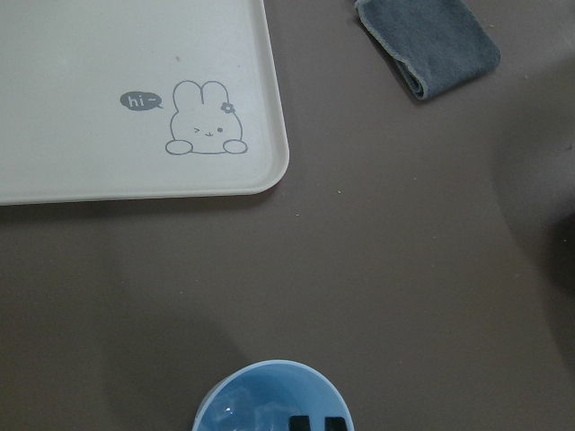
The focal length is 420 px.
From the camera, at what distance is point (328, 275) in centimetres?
30.8

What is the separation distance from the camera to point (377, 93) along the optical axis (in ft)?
1.237

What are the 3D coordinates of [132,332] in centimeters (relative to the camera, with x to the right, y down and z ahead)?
(-9.6, 7.1, 25.7)

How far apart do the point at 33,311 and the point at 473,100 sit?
0.410 metres

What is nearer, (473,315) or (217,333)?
(217,333)

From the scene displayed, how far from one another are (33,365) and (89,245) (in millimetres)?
75

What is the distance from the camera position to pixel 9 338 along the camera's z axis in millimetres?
237

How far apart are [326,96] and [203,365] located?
23.5 cm

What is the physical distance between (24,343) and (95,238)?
7.1 centimetres

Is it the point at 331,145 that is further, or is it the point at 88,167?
the point at 331,145

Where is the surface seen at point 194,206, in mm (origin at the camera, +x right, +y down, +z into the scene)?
(-66, -8, 293)

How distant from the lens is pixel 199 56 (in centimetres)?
33.2

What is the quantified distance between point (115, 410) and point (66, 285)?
0.262 ft

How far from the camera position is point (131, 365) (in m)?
0.251

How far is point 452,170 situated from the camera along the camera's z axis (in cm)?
37.5

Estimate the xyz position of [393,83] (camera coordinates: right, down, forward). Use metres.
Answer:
(0.097, -0.125, 0.386)

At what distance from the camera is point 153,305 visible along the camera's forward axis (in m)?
0.265

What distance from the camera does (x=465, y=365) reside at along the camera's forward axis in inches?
12.51

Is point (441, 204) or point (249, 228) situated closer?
point (249, 228)

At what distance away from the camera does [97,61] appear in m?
0.305

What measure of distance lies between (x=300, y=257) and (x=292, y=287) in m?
0.023

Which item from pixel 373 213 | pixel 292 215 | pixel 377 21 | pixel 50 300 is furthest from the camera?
pixel 377 21

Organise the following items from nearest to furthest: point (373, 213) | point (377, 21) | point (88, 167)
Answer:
point (88, 167), point (373, 213), point (377, 21)
